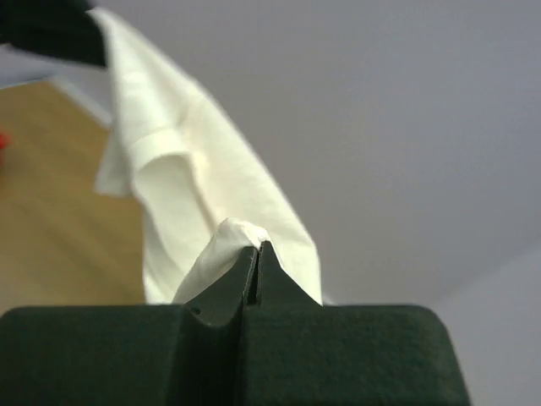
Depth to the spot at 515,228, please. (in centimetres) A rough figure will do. 56
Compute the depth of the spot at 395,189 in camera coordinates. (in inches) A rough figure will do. 25
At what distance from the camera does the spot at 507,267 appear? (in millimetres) 597
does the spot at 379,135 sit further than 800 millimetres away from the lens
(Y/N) N
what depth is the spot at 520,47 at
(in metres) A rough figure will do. 0.46
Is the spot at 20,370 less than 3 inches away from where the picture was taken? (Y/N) Y
